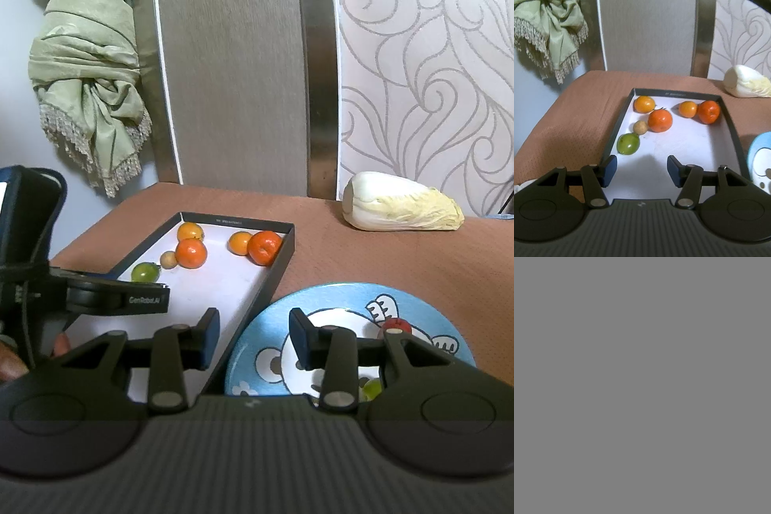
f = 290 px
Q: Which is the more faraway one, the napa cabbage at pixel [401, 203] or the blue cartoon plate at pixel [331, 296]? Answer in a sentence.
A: Between the napa cabbage at pixel [401, 203] and the blue cartoon plate at pixel [331, 296], the object deeper in the scene is the napa cabbage.
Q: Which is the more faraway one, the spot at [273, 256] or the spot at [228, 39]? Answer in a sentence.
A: Between the spot at [273, 256] and the spot at [228, 39], the object deeper in the scene is the spot at [228, 39].
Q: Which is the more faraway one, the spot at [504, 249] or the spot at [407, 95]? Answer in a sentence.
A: Between the spot at [504, 249] and the spot at [407, 95], the object deeper in the scene is the spot at [407, 95].
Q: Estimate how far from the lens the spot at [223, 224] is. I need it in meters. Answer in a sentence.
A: Along the camera's viewing axis, the spot at [223, 224] is 0.399 m out.
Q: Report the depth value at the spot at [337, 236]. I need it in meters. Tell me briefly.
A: The spot at [337, 236] sits 0.406 m from the camera.
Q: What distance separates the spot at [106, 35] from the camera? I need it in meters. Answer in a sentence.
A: The distance between the lens and the spot at [106, 35] is 0.366 m.
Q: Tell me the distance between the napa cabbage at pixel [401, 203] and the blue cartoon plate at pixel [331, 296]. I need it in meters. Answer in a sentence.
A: The napa cabbage at pixel [401, 203] and the blue cartoon plate at pixel [331, 296] sit about 0.193 m from each other.
